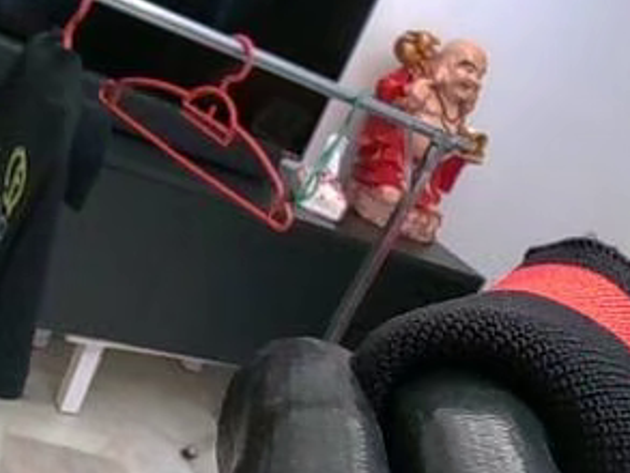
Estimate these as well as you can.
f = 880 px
[request] What's the distance from my viewpoint to the point at 504,439?
Options: 36 mm | 72 mm
[reply] 72 mm
[request] Quick one: depth of the point at 598,323?
Options: 173 mm | 89 mm
[reply] 89 mm
[request] Is the point at 24,63 further back in the scene than the point at 605,405?
Options: No | Yes
[reply] Yes
[request] What depth would a depth sensor at the camera report for the point at 590,379?
Options: 170 mm | 115 mm | 78 mm | 53 mm
[reply] 78 mm
[request] Please give distance of the point at 549,463 from the point at 605,405. (Unit: millimeters)
[reply] 9 mm
[request] Estimate how far the point at 590,379 lies from the point at 24,63 in the physical scene.
Options: 1057 mm | 2061 mm
[reply] 1057 mm
[request] Roughly how far is the point at 598,323 from the point at 504,439 in the actual scene? (Unit: millimeters)
[reply] 23 mm
